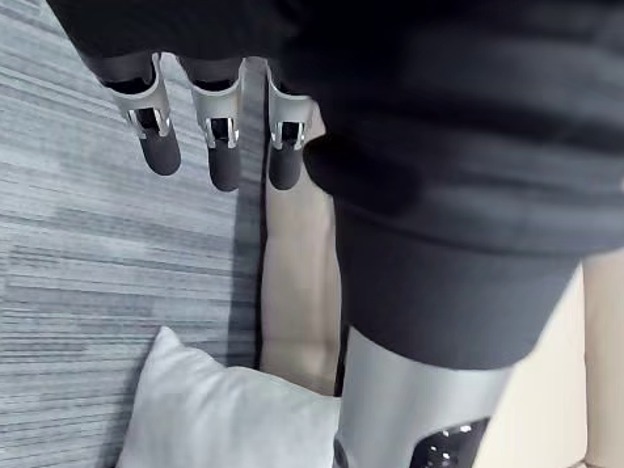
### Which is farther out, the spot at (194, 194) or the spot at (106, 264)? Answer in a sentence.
Of the pair the spot at (194, 194) and the spot at (106, 264), the one farther out is the spot at (194, 194).

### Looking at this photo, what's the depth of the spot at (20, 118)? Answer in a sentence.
By my estimate, the spot at (20, 118) is 50.5 cm from the camera.

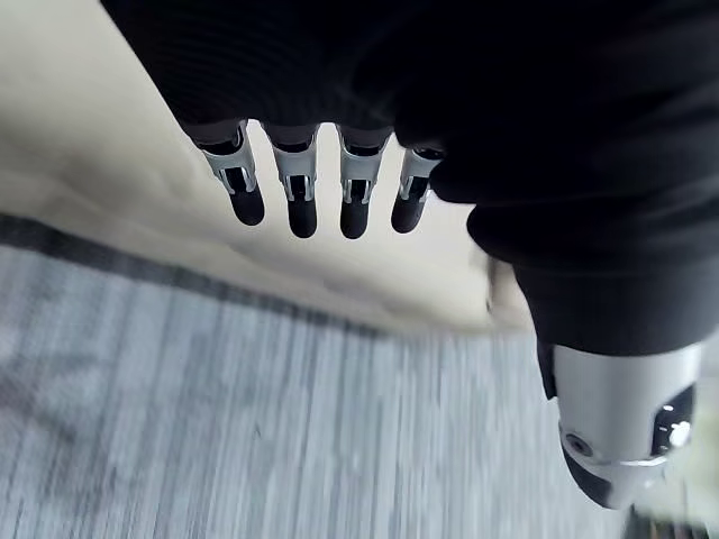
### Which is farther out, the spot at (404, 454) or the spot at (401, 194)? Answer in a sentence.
Of the pair the spot at (404, 454) and the spot at (401, 194), the one farther out is the spot at (404, 454).

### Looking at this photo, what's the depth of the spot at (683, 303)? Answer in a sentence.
By my estimate, the spot at (683, 303) is 6.0 cm from the camera.

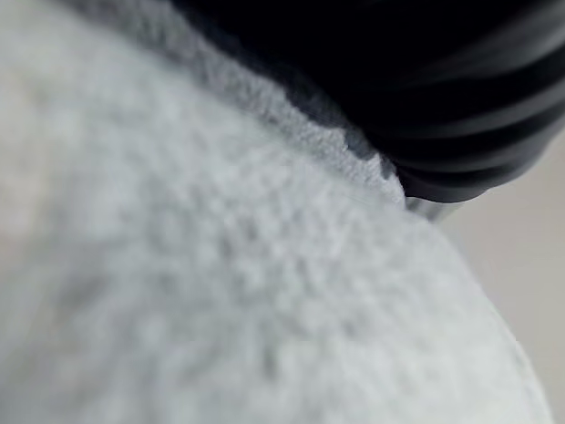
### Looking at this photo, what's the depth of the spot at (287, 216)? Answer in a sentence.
By my estimate, the spot at (287, 216) is 7.8 cm from the camera.

